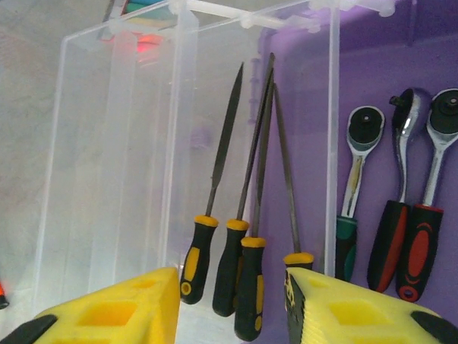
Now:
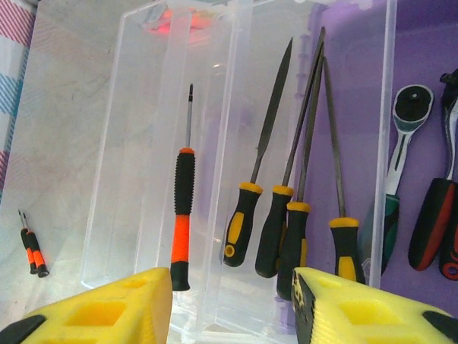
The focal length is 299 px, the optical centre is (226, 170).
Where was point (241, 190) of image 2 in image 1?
[196, 224]
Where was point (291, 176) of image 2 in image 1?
[245, 209]
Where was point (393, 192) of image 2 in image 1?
[351, 215]
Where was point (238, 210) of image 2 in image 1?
[193, 245]
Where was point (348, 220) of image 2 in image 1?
[302, 256]
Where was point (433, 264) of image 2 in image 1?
[390, 287]
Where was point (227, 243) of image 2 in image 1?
[183, 281]
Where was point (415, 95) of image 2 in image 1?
[366, 118]
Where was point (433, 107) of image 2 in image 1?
[385, 128]
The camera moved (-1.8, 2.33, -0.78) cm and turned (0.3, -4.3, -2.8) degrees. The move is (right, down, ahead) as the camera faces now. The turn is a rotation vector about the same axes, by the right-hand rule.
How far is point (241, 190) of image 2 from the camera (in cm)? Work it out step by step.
In image 1: (196, 224)
Lens distortion: small
Corrected for the turn = (196, 224) rotated by (-0.3, 4.3, 2.8) degrees = (216, 224)
Shift in y = 224 - 190 = 34 px
Pixels from centre = 224 - 170 = 54 px
Depth = (focal length · move down - pixels from centre · move ahead) / shift = (299 · 2.33 - 54 · (-0.78)) / 34 = (696.67 - (-42.12)) / 34 = 738.79 / 34 = 21.7 cm
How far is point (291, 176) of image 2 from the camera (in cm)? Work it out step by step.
In image 1: (245, 209)
Lens distortion: small
Corrected for the turn = (245, 209) rotated by (-0.3, 4.3, 2.8) degrees = (266, 212)
Shift in y = 212 - 176 = 36 px
Pixels from centre = 212 - 170 = 42 px
Depth = (focal length · move down - pixels from centre · move ahead) / shift = (299 · 2.33 - 42 · (-0.78)) / 36 = (696.67 - (-32.76)) / 36 = 729.43 / 36 = 20.3 cm
